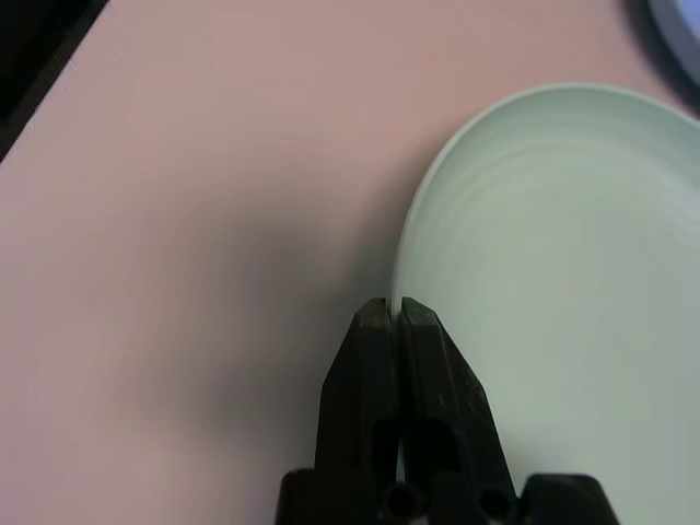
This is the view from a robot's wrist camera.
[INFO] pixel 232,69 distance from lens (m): 0.178
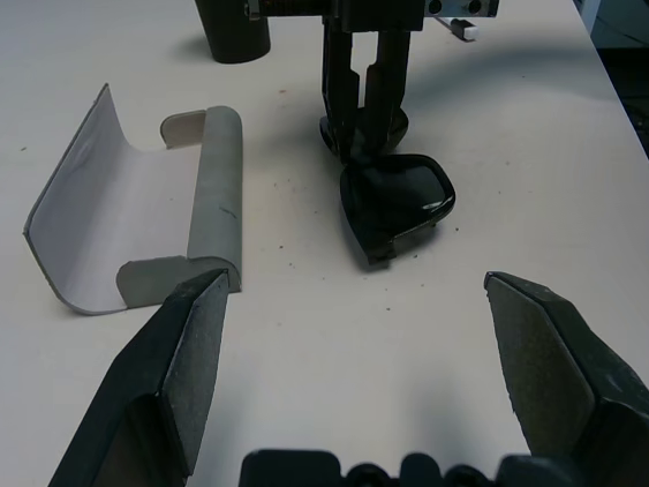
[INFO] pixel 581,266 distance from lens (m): 0.199
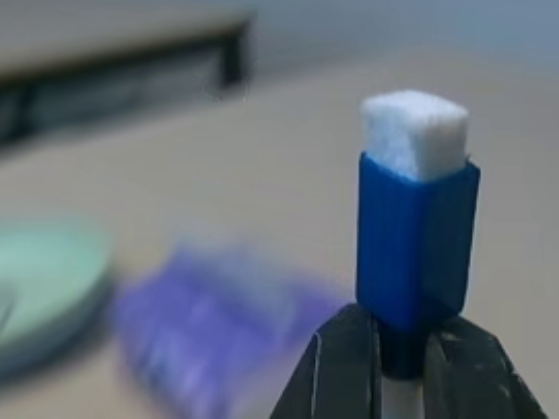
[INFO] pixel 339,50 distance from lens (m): 1.908
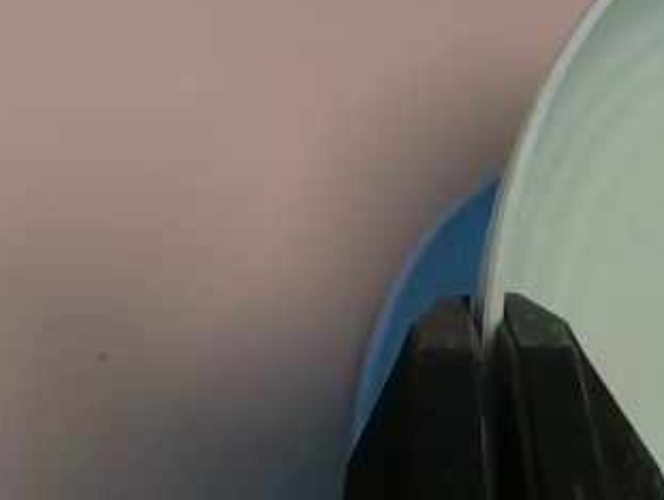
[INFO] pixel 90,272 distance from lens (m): 0.194
